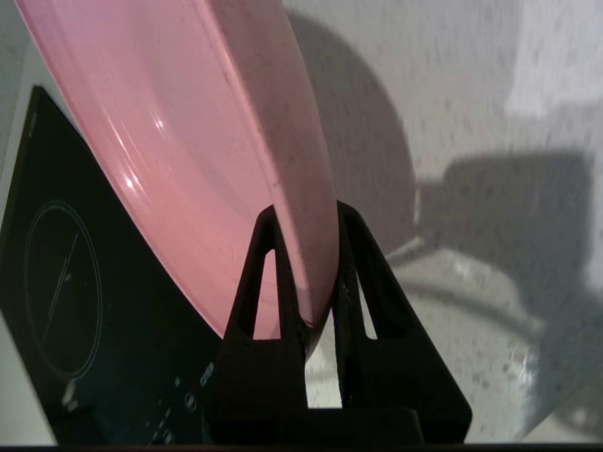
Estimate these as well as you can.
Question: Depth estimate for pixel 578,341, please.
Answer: 0.165 meters

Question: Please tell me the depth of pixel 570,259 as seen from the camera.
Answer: 0.165 meters

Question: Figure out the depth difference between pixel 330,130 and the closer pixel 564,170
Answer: 0.062 meters

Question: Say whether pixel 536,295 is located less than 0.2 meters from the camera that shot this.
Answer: yes

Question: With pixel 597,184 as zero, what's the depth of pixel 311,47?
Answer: 0.074 meters

